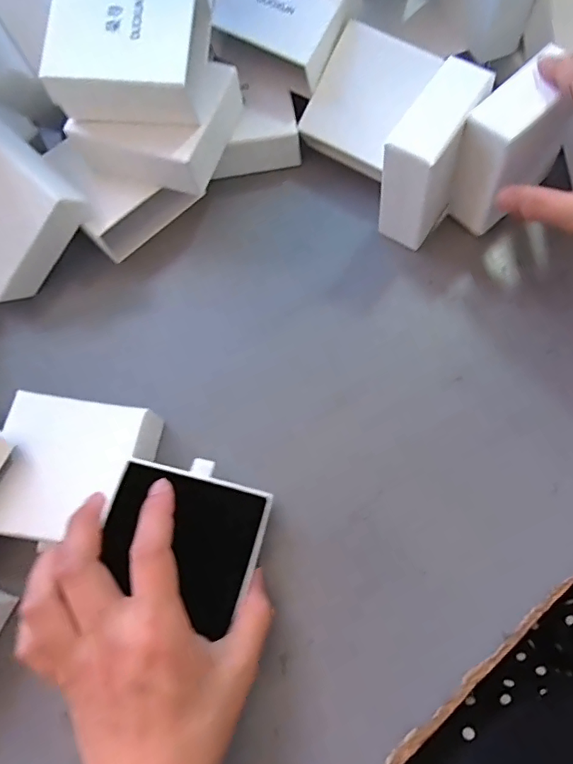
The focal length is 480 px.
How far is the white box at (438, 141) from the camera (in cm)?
35.3
